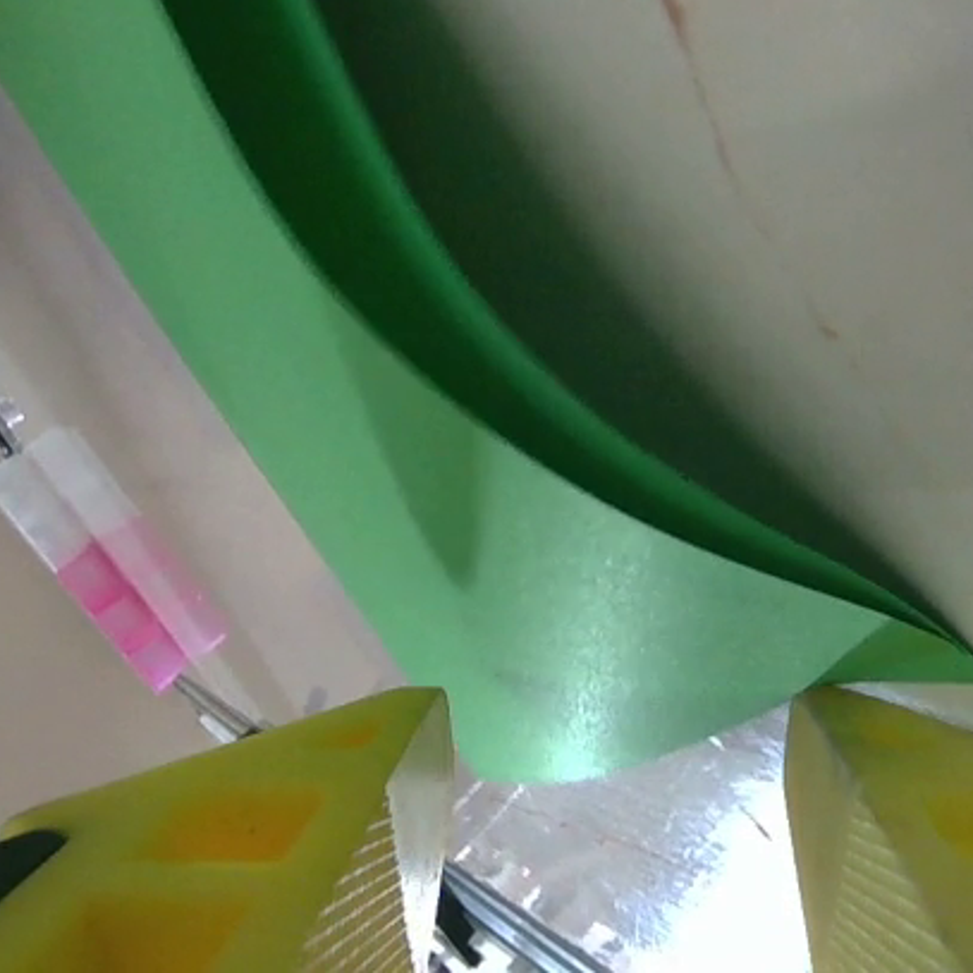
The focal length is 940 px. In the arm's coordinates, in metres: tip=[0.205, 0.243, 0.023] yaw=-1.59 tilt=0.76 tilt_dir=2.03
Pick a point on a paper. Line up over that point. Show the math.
Paper: pixel (565, 615)
Going straight down, the gripper lands at: (670, 678)
Error right in the picture ≈ -0.013 m
Error up in the picture ≈ 0.001 m
Picture right, in the arm's axes = (cos(yaw), sin(yaw)) = (cos(-1.59), sin(-1.59)) = (-0.019, -1.000)
Picture up, in the arm's axes = (-sin(yaw), cos(yaw)) = (1.000, -0.019)
Move = error right × picture right + error up × picture up = -0.013 × (-0.019, -1.000) + 0.001 × (1.000, -0.019) = (0.001, 0.013) m
Goal = tip + move = (0.205, 0.243) + (0.001, 0.013) = (0.206, 0.256) m
Distance to move = √(0.001² + 0.013²) = 0.013 m
Lined up to begin with (within 0.02 m)? 0.013 < 0.02, so yes
